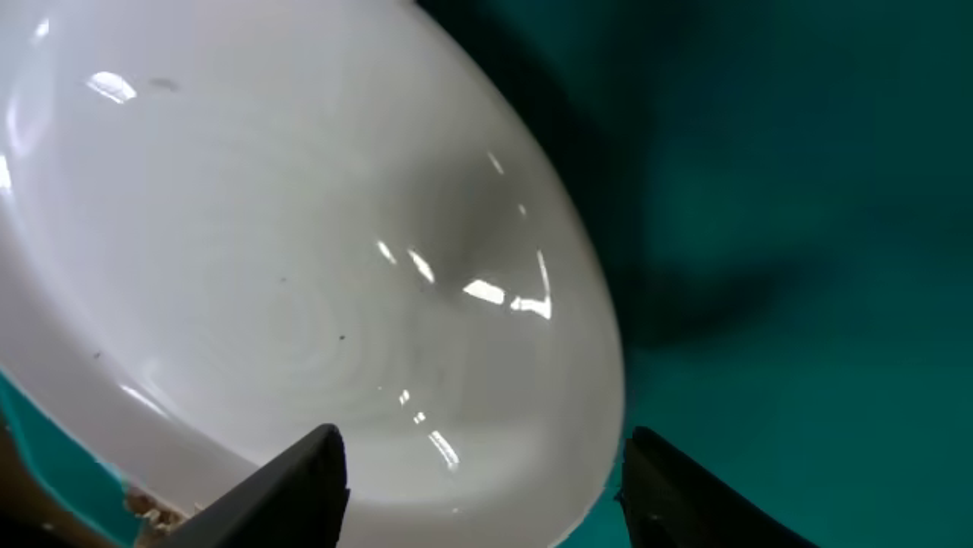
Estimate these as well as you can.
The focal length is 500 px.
<question>Work out how much the end effector should move sideways and vertically to point at the plate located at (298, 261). Give it in m.</question>
<answer>0.043 left; 0.025 up</answer>
<question>In gripper-forward terms, how far away is the plate from the tips (m)?</question>
<answer>0.035</answer>
